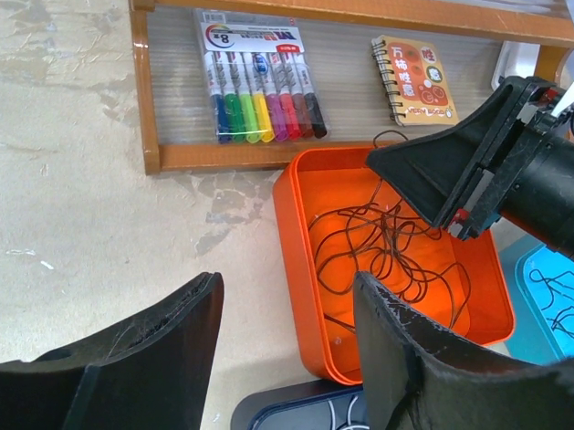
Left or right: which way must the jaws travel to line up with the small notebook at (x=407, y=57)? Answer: right
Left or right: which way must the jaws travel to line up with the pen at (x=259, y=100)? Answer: left
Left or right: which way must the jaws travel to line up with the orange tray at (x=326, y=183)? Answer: right
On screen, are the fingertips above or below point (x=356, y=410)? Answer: Above
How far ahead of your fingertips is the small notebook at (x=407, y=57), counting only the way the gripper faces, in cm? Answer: 33.2
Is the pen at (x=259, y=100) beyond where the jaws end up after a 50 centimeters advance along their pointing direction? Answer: No
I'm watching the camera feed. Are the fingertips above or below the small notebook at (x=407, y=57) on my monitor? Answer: Below
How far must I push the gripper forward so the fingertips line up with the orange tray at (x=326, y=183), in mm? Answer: 196
